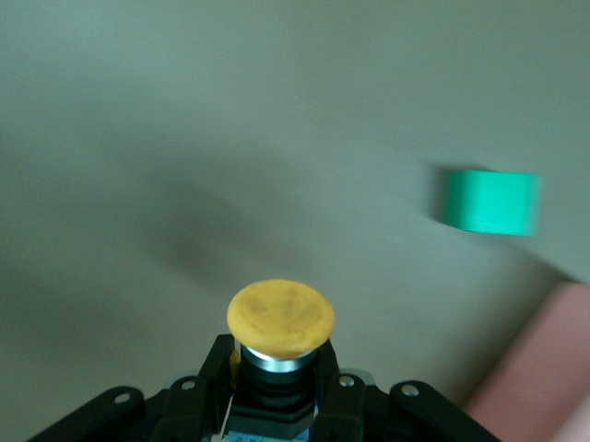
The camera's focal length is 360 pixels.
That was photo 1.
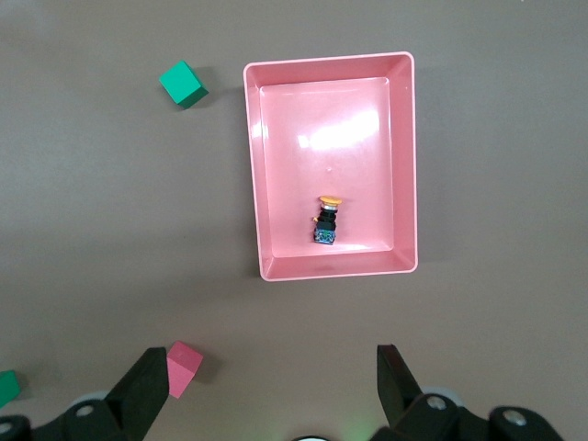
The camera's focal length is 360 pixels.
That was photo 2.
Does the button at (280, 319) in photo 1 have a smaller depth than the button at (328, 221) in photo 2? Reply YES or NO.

YES

